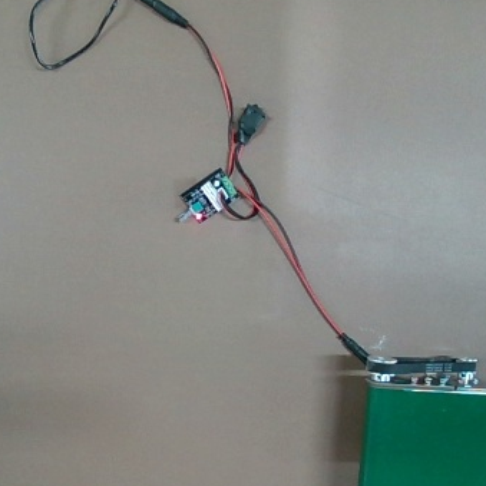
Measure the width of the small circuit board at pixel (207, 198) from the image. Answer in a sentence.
The physical width of the small circuit board at pixel (207, 198) comes out to 36mm.
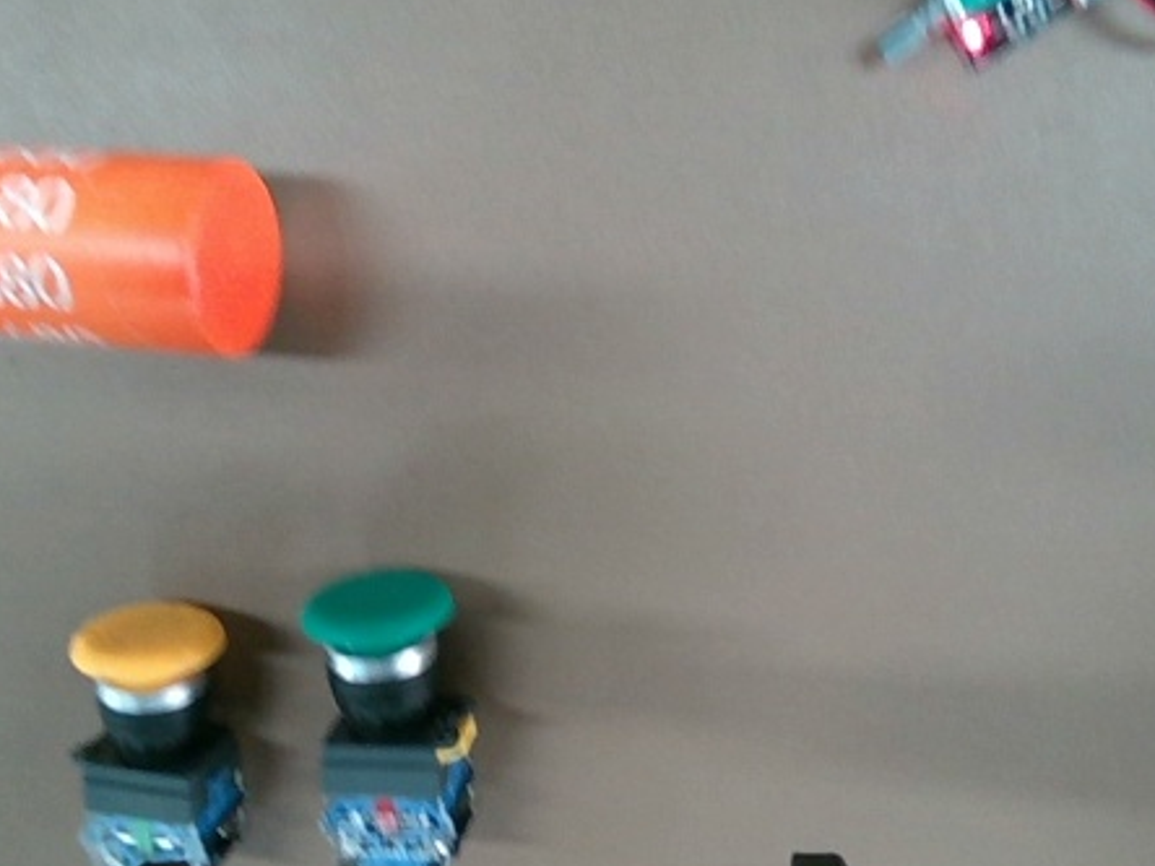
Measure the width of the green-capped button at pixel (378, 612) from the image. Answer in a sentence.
The physical width of the green-capped button at pixel (378, 612) comes out to 38mm.
